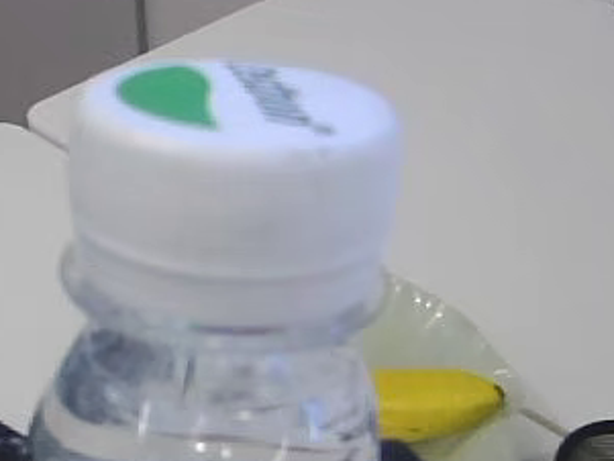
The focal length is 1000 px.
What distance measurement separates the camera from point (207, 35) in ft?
3.487

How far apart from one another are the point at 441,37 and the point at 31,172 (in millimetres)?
456

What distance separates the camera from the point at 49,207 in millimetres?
794

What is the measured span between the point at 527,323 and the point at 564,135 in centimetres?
26.1

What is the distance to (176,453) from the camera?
11.1cm

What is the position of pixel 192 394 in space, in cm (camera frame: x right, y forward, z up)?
(-1.3, 11.4, -1.9)

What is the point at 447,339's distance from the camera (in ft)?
2.030

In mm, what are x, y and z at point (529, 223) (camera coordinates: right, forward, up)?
(172, 806, 5)

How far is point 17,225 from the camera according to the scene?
0.771 meters

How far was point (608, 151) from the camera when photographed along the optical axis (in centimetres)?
89.3

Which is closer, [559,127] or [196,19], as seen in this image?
[559,127]

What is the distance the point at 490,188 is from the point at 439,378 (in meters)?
0.297

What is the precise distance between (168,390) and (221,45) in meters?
0.952

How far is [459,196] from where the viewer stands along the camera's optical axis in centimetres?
83.1

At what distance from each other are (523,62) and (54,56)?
2.704ft

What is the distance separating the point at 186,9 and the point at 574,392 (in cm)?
108.2

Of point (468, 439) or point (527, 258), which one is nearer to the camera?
point (468, 439)

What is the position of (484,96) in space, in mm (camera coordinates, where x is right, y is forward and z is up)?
(164, 965, 125)

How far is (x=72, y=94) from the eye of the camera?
963mm

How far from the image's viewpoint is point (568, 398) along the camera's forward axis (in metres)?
0.651

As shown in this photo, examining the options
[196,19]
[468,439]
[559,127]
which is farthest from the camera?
[196,19]

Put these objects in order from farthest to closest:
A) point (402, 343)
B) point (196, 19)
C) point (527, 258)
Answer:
1. point (196, 19)
2. point (527, 258)
3. point (402, 343)

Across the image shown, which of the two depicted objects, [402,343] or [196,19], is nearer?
[402,343]
